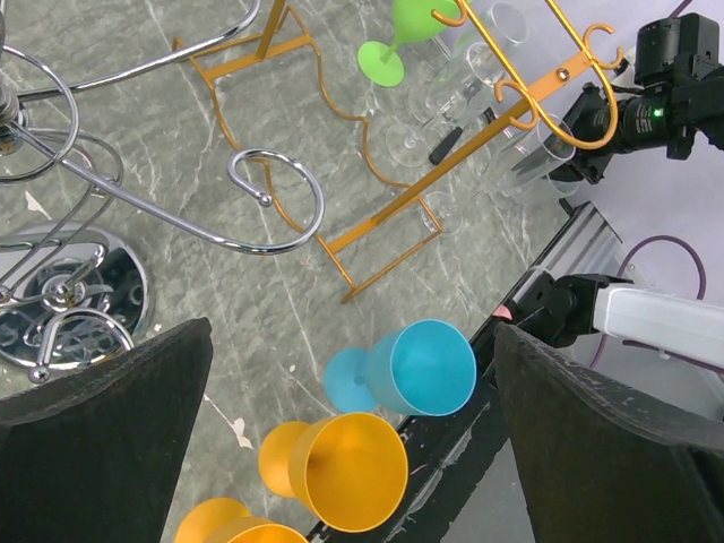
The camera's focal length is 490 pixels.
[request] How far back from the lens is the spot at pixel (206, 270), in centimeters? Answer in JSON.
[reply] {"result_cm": 51.8}
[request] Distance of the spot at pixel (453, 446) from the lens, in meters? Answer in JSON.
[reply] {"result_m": 0.581}
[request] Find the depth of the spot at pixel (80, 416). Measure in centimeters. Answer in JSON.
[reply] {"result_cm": 8.4}
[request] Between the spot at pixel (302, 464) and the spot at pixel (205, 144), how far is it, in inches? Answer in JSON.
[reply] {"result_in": 14.8}
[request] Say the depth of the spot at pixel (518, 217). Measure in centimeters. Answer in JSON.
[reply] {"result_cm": 74.3}
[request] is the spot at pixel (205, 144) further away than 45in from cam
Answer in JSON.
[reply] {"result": false}
